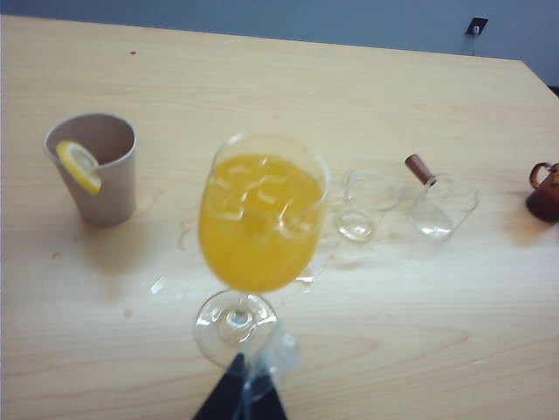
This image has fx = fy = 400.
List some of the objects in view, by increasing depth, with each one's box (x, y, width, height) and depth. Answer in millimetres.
- lemon slice: [56, 140, 45, 55]; 311 mm
- grey cup: [44, 114, 92, 112]; 390 mm
- clear glass cup: [335, 170, 65, 72]; 508 mm
- clear glass cup: [410, 173, 69, 67]; 528 mm

